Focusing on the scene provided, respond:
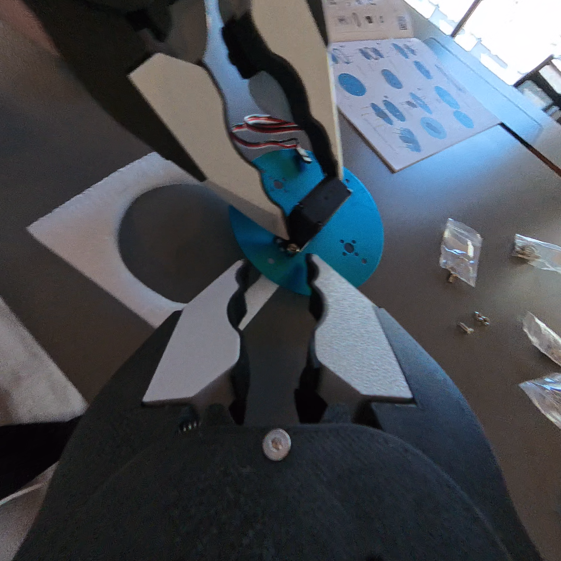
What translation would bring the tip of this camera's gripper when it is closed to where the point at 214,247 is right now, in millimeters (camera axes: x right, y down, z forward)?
(-44, -10, 11)

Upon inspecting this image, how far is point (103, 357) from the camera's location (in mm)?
125

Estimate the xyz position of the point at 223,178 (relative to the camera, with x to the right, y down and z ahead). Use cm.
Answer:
(-2.7, -4.7, 10.9)

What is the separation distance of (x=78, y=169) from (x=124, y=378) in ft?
0.549

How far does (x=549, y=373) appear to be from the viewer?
0.201m

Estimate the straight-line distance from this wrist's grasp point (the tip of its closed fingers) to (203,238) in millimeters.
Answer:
56

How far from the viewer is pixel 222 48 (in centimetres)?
25.3

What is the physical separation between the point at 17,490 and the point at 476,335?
0.295 meters

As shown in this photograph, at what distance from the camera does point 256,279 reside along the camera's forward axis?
0.161 metres

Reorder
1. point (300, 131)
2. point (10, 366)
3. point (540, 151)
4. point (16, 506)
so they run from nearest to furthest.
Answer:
point (16, 506), point (10, 366), point (300, 131), point (540, 151)

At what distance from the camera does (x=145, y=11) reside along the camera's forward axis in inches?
3.05

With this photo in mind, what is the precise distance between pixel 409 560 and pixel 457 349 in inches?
7.58

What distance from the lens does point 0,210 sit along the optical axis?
0.138 m

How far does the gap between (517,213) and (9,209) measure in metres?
0.472

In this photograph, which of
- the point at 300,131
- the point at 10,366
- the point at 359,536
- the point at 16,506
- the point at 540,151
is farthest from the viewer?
the point at 540,151

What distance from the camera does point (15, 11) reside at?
86 mm

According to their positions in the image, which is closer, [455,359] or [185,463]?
[185,463]

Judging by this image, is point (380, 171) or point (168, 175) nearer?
point (168, 175)

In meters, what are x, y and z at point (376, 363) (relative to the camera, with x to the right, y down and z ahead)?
(0.029, 0.025, 0.072)

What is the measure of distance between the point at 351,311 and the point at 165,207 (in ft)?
0.480

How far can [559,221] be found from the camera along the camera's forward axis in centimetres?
30.3

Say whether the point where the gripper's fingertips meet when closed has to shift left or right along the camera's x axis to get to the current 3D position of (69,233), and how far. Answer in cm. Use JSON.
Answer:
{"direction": "left", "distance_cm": 11.9}

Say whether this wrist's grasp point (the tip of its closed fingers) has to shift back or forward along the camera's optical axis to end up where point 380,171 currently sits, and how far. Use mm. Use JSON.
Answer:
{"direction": "forward", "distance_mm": 94}

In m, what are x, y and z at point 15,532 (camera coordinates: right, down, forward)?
(-0.107, 0.102, 0.095)

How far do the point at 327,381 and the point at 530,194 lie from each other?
1.383ft

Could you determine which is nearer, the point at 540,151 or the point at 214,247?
the point at 214,247

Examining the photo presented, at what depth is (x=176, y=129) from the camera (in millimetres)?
93
